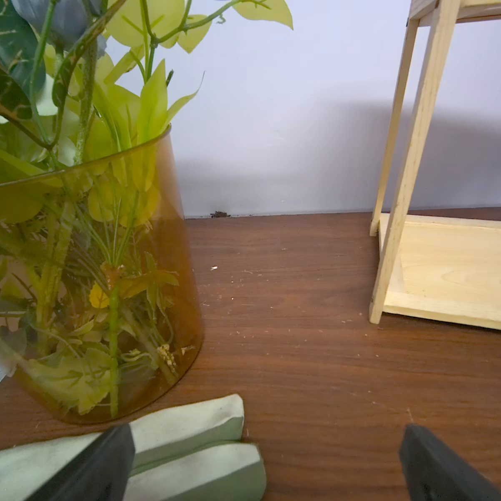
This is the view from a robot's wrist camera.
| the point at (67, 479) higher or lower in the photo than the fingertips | lower |
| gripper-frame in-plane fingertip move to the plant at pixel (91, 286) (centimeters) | left by 9.4 / up by 0.8 |
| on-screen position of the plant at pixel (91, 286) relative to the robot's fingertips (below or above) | above |
